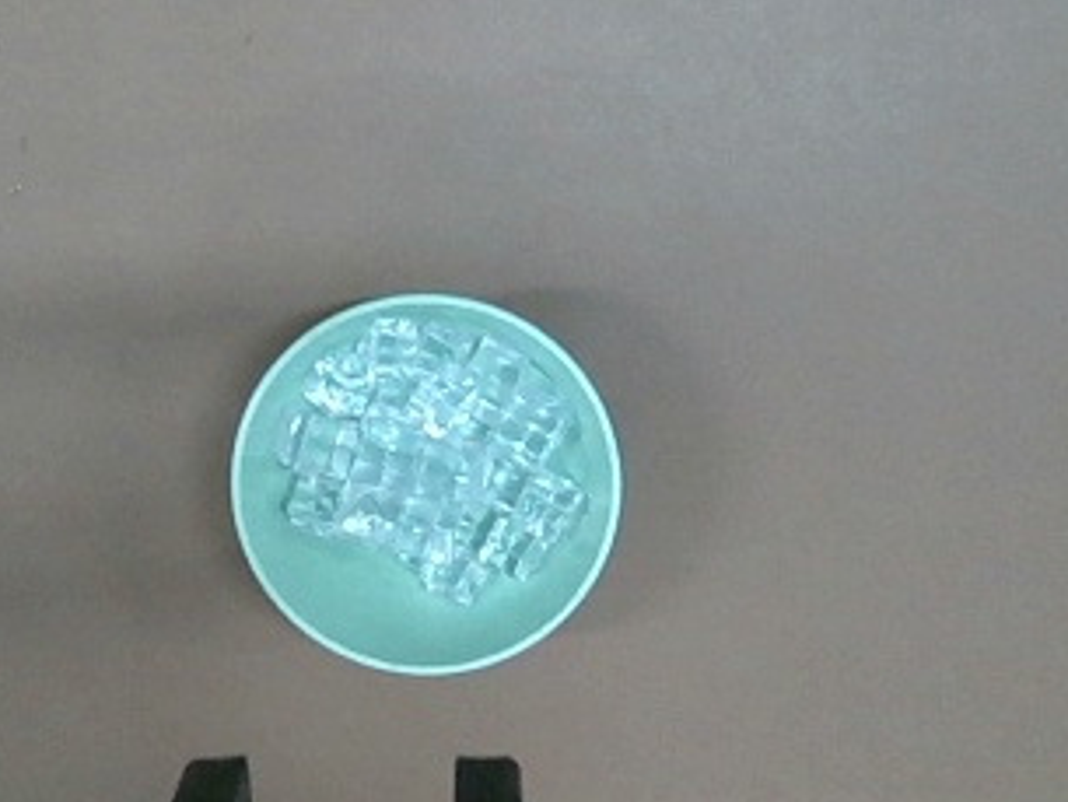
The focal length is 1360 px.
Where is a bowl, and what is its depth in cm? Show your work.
Location: (292, 544)
Edges: (232, 485), (621, 485)
Size in pixels = 621 - 232 = 389 px
True size ≈ 13.7 cm
Depth = focal length × true size / size in pixels = 1360 × 13.7 / 389 = 47.9 cm
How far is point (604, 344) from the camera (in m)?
0.511
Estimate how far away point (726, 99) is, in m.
0.497
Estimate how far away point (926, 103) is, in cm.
49.5
